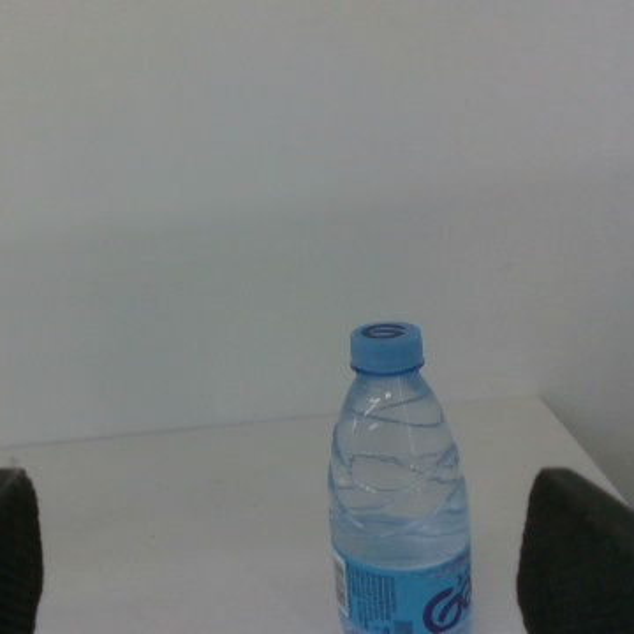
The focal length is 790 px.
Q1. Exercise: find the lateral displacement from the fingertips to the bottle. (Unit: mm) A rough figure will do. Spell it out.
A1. right: sixty-five millimetres

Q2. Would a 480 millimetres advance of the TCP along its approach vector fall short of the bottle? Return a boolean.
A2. false

